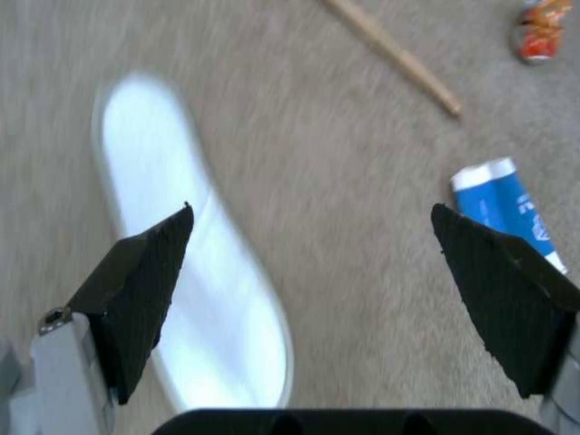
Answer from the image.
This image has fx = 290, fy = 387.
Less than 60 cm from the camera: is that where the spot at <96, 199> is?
yep
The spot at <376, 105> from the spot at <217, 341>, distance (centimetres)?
Somewhere around 27 cm.
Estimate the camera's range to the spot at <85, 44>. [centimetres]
Around 28 cm.
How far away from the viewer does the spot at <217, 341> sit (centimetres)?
24 cm from the camera.
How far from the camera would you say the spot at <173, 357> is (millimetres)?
About 245 mm.
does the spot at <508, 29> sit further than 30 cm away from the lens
yep
